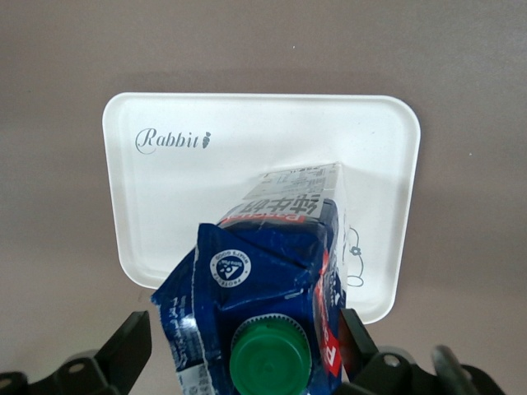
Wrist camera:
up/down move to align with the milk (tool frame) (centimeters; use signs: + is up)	+4.0
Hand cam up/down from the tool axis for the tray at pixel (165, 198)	up
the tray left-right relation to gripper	left
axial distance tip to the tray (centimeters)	18.9
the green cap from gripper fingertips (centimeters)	4.6
